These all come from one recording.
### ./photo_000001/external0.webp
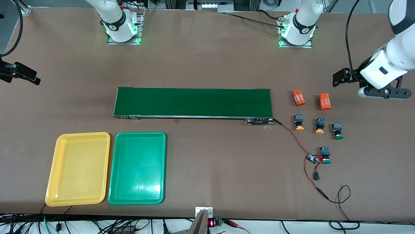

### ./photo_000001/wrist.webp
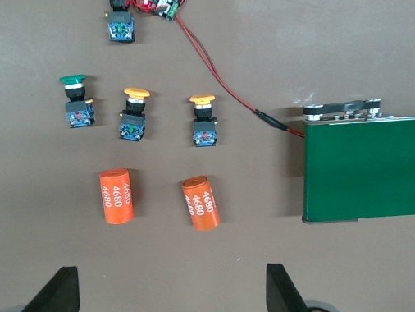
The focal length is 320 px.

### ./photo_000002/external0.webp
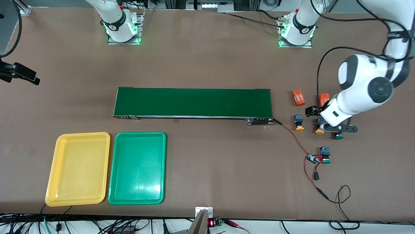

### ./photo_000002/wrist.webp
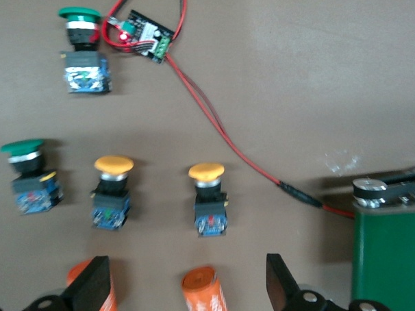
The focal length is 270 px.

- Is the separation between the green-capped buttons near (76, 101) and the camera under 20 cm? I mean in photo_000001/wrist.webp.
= Nope
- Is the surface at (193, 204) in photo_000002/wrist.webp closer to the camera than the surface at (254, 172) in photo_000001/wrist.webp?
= Yep
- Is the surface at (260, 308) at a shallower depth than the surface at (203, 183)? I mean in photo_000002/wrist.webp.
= Nope
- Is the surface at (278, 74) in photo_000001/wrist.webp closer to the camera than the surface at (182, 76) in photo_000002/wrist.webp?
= Nope
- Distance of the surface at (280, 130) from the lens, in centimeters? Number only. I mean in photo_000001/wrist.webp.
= 52.4
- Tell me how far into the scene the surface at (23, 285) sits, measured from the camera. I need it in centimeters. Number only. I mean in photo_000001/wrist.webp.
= 57.8
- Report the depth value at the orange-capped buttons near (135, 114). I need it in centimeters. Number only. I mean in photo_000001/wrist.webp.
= 48.1
